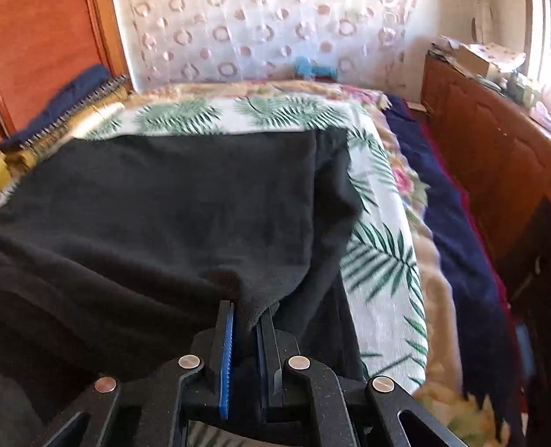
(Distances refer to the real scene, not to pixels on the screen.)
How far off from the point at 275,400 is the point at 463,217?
2.701 feet

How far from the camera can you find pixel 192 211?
0.799ft

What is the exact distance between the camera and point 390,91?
1886 millimetres

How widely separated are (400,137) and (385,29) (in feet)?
4.154

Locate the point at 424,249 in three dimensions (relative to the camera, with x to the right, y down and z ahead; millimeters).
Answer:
(358, 55, 599)

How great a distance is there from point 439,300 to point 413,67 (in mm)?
1970

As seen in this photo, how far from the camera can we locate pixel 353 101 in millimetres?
1225

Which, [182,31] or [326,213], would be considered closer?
[326,213]

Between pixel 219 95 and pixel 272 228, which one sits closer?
pixel 272 228

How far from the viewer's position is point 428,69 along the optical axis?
1.625m

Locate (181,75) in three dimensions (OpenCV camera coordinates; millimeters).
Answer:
(-746, -1267, 2018)

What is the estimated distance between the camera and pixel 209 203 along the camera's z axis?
0.821 feet

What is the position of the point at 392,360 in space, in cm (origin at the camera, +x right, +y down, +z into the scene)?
(7.8, 8.5, 15.2)

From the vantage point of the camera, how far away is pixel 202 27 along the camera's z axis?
67.80 inches

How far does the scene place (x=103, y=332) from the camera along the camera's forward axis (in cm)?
14.0

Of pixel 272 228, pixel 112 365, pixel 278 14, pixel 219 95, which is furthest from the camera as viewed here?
pixel 278 14

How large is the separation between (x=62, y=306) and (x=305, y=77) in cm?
204.3

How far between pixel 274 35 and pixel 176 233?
6.878 ft

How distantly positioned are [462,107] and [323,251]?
1697mm

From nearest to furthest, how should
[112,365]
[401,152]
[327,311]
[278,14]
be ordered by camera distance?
[112,365] < [327,311] < [401,152] < [278,14]

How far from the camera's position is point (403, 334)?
0.165 metres

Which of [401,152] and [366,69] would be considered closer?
[401,152]

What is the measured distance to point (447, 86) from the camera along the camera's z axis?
1.411 metres
